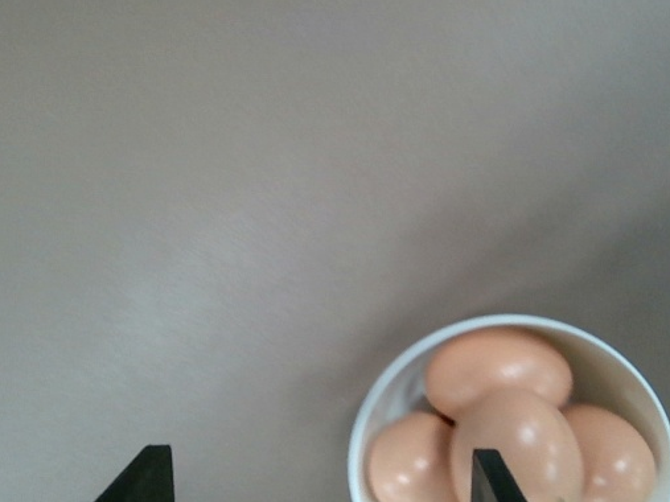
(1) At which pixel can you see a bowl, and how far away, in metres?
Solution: 624,396, 0.19 metres
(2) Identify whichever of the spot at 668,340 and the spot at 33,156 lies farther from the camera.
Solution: The spot at 33,156
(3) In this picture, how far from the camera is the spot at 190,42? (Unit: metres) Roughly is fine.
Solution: 0.25 metres
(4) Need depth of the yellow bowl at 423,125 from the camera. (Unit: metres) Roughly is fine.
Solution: Not in view
